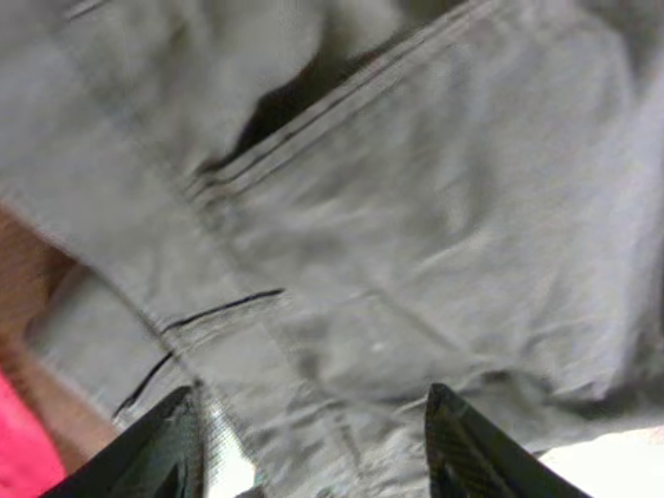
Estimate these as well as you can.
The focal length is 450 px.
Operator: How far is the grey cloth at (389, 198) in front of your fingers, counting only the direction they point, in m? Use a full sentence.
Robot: Measured along the approach axis, the fingertips are short of the grey cloth at (389, 198) by 0.118 meters.
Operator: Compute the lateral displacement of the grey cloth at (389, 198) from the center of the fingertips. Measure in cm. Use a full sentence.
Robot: I need to move sideways to line up with the grey cloth at (389, 198), and the move is 3.3 centimeters to the right.
